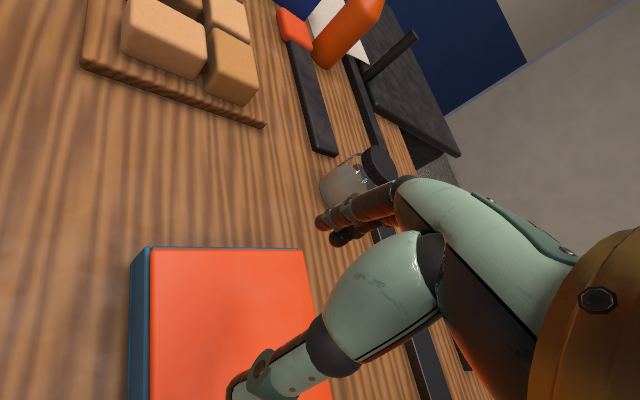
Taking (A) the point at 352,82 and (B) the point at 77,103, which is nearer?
(B) the point at 77,103

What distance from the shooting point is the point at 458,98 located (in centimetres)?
402.0

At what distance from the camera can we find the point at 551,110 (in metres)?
3.502

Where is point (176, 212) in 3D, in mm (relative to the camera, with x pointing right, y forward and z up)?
(-148, 305, -13)

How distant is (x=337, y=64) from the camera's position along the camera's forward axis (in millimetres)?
772

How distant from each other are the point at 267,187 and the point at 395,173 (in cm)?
19.4

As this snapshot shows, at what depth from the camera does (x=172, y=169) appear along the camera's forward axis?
0.323m

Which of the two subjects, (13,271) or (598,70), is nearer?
(13,271)

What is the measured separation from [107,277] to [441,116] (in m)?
1.246

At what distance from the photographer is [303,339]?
0.299 ft

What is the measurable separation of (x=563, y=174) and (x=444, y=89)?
5.505 feet

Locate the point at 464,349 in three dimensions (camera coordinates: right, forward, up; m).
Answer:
(0.030, 0.060, -0.031)

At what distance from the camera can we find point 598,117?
10.487ft

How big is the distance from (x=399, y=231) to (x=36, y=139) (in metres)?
0.555

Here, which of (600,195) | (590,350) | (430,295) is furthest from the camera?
(600,195)

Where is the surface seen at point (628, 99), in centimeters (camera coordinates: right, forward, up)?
(318.5, 304.8, 103.8)

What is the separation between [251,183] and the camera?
39.2cm

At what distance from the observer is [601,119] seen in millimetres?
3177

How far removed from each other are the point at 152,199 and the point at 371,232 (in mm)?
357

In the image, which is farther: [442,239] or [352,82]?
[352,82]

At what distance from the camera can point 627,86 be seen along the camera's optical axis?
3065 mm

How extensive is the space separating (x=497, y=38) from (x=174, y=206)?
3.958 m

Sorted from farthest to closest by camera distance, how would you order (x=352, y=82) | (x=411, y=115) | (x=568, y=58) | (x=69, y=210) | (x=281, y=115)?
(x=568, y=58) > (x=411, y=115) > (x=352, y=82) > (x=281, y=115) > (x=69, y=210)
